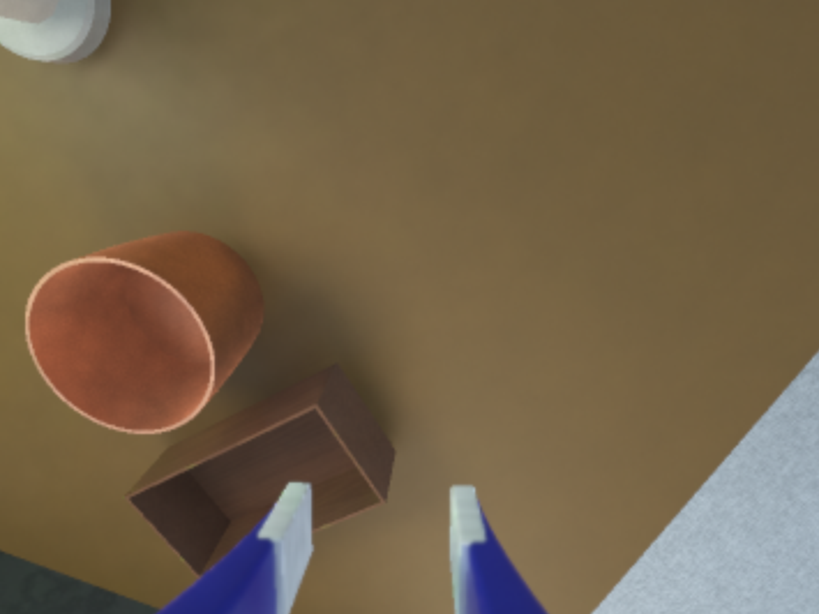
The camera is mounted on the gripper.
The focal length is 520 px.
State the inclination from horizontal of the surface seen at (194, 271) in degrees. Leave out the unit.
88
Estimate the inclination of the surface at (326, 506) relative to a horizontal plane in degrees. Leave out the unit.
90
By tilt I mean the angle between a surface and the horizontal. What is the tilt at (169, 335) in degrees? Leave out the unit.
1
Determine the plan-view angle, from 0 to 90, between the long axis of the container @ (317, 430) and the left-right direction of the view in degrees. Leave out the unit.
30
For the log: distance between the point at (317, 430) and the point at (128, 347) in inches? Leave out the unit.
6.6
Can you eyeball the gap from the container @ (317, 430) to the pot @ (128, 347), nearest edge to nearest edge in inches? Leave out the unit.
1.6
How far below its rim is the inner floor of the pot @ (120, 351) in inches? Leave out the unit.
3.8
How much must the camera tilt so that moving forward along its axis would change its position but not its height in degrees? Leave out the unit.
70
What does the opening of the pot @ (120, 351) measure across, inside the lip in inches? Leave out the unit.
4.6
